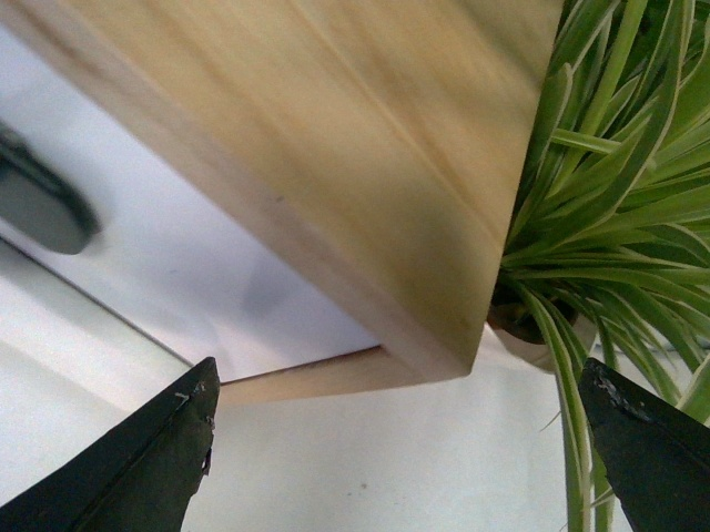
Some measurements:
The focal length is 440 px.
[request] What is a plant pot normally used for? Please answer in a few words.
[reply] Holding a growing plant
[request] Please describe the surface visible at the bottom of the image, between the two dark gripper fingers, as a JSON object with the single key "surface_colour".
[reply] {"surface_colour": "white"}
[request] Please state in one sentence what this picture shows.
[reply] The picture shows a close, tilted view of a light wooden box-like object with a white front panel and a dark grey fitting, beside a potted plant with striped green leaves, with two dark gripper fingers at the lower edge.
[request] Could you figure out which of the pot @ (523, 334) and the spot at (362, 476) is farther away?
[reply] Farther: the spot at (362, 476)
